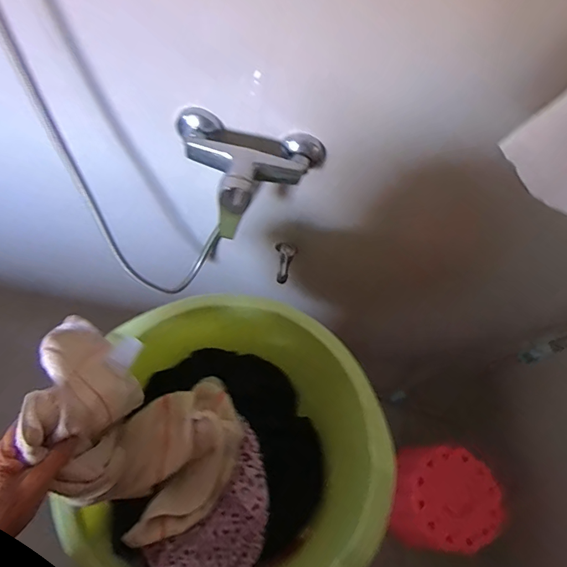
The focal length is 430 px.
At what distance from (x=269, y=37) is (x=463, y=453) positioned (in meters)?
1.05

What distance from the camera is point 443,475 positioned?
1.06 metres

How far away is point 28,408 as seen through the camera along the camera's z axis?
43.8 cm

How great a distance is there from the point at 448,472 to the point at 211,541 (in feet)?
2.33

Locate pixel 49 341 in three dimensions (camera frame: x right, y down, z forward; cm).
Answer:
(-25.8, 6.4, 47.9)

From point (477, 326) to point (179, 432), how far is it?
0.83 m

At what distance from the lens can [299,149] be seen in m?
0.63

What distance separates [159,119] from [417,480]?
3.218ft

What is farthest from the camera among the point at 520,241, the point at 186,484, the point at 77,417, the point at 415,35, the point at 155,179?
the point at 520,241

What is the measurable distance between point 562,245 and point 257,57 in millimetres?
747

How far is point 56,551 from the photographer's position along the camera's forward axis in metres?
0.48

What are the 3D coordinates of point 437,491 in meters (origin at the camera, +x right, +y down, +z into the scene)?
(0.371, 0.500, 1.046)

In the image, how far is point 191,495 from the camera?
590 millimetres

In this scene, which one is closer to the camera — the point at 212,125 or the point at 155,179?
the point at 212,125

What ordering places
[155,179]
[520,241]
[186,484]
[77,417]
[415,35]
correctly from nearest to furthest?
1. [77,417]
2. [186,484]
3. [155,179]
4. [415,35]
5. [520,241]

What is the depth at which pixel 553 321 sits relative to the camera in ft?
3.18

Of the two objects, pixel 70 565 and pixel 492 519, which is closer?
pixel 70 565

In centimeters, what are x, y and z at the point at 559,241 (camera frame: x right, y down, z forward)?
(59.2, -9.1, 93.3)

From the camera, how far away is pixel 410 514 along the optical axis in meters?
1.02

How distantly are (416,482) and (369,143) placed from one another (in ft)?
2.67

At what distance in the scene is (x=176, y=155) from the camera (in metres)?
0.80

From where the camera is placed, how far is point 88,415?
0.48m
